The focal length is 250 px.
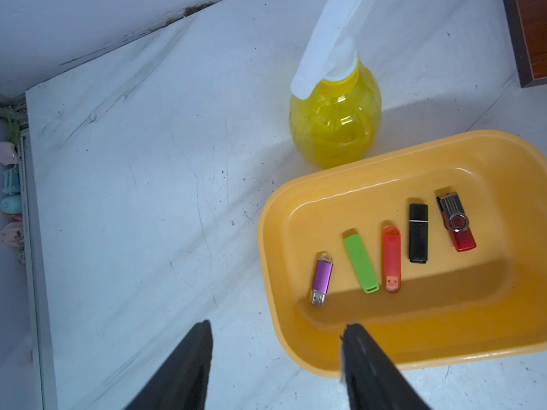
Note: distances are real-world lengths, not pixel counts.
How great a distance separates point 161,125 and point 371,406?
365 millimetres

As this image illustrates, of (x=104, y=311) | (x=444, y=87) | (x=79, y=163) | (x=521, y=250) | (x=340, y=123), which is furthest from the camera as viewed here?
(x=79, y=163)

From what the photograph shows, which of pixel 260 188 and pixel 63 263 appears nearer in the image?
pixel 260 188

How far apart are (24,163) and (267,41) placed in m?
0.436

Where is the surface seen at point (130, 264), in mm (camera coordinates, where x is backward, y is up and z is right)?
(-343, -74, -191)

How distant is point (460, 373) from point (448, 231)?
132 mm

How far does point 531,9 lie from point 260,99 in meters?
0.295

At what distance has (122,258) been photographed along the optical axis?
34.6cm

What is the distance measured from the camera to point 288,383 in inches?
11.20

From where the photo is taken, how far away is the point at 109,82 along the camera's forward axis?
0.371 meters

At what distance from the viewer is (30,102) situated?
0.403m

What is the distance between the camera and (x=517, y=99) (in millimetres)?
248

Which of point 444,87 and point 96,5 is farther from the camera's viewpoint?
point 96,5

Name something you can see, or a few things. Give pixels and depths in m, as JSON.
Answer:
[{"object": "yellow spray bottle", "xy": [335, 123], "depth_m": 0.202}]

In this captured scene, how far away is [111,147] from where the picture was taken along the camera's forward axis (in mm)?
363

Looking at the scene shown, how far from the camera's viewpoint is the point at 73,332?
1.167 feet

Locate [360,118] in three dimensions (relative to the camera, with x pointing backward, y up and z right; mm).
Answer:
(-198, 66, 71)

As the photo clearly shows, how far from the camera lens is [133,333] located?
33.5 centimetres
